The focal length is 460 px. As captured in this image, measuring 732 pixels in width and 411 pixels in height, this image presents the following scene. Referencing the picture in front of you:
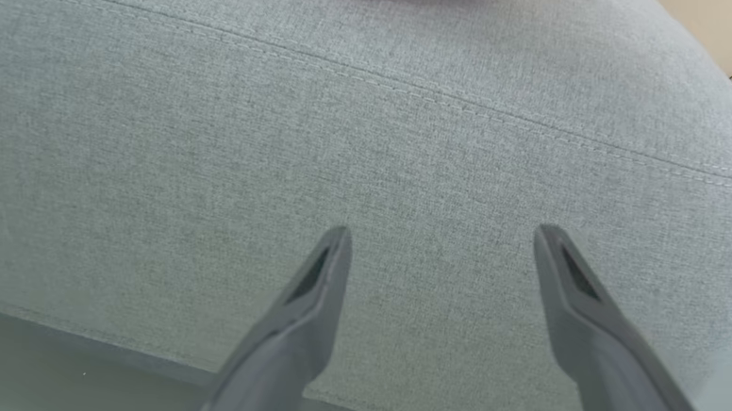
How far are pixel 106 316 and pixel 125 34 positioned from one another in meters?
0.152

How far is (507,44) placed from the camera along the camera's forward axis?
227 mm

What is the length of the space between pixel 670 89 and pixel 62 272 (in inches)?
13.22

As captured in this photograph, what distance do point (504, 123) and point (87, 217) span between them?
0.206m

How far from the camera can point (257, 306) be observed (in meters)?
0.244

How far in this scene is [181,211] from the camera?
230mm

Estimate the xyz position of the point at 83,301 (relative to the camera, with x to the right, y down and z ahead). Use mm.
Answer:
(-154, 53, 272)

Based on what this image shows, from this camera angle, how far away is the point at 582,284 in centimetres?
9.5

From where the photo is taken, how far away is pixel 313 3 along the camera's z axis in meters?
0.230

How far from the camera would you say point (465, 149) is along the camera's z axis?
0.206 meters

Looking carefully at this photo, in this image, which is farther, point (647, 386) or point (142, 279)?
point (142, 279)

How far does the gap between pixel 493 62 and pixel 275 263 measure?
5.62 inches

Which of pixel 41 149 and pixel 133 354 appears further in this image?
pixel 133 354

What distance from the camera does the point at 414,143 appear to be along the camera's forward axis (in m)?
0.208

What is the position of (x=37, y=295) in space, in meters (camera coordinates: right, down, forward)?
(-0.182, 0.051, 0.279)

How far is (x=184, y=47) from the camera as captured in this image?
0.717ft

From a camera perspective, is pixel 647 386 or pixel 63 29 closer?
pixel 647 386
